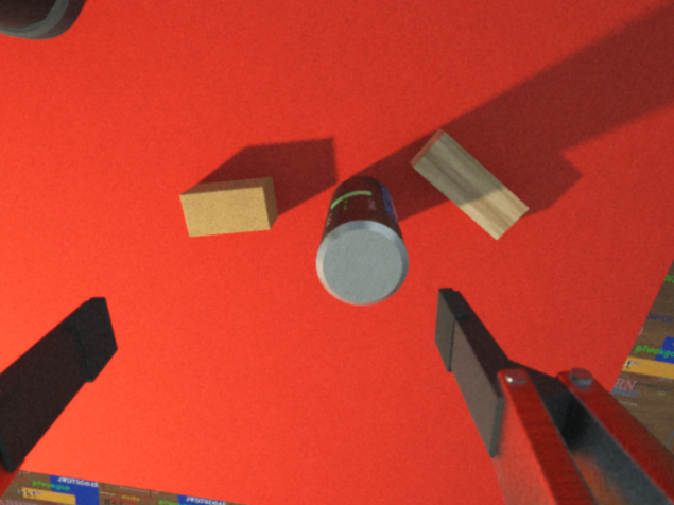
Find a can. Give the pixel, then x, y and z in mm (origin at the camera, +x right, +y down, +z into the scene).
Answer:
[362, 244], at (14, -4, 242)

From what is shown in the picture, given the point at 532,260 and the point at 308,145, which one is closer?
the point at 308,145

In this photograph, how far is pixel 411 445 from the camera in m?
0.463

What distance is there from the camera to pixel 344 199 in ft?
0.969

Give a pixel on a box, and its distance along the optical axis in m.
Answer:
(229, 207), 0.340 m

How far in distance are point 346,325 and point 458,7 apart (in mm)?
276

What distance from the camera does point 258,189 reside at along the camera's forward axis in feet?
1.096

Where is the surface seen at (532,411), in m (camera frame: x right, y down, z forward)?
(0.040, 0.032, 0.090)

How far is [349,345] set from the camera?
0.423 meters

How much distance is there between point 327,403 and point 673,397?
3.772 ft

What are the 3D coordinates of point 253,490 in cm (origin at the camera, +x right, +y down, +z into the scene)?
(-9.5, 27.1, 49.8)

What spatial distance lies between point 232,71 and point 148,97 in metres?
0.072

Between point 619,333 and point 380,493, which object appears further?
point 380,493

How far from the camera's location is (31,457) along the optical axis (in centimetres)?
49.6

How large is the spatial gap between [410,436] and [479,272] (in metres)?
0.196

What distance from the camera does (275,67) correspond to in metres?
0.336

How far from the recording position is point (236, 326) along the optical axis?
0.421m

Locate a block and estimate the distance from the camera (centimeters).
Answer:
[468,184], 33.6 centimeters

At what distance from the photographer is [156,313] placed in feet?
1.378

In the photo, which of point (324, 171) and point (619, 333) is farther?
point (619, 333)
